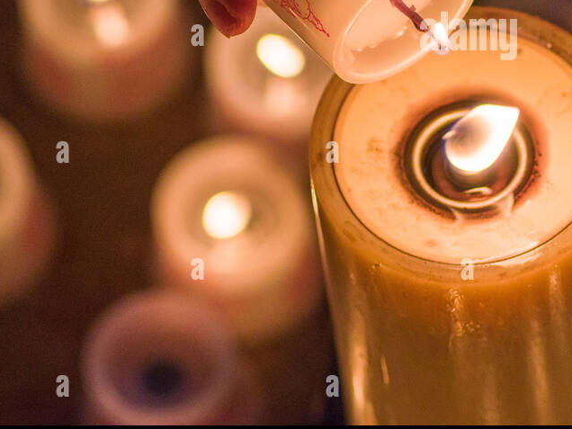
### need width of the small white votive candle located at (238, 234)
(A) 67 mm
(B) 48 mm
B

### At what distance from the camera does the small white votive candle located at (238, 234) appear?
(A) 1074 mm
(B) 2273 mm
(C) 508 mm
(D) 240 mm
C

